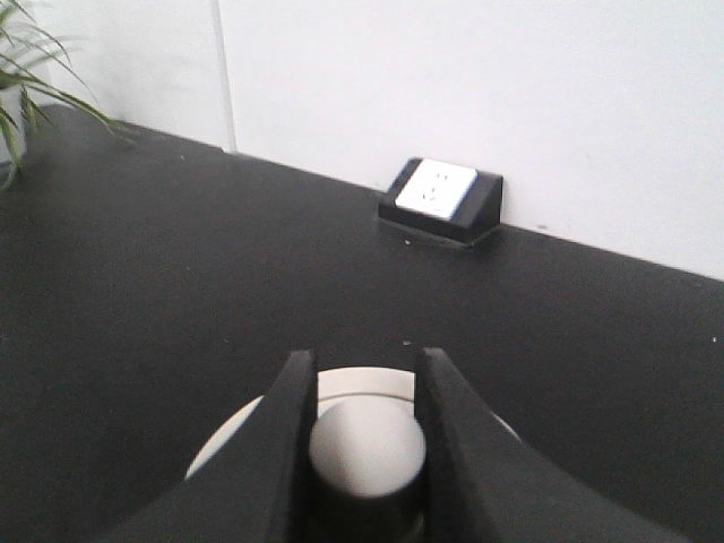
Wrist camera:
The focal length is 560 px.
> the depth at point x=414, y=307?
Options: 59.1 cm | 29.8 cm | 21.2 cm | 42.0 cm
59.1 cm
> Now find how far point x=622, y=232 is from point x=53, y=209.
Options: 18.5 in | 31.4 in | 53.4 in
31.4 in
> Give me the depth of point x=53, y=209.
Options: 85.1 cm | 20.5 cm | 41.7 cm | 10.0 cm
85.1 cm
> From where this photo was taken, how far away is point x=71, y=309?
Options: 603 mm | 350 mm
603 mm
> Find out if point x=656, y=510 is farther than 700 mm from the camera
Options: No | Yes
No
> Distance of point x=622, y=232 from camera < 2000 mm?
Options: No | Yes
Yes
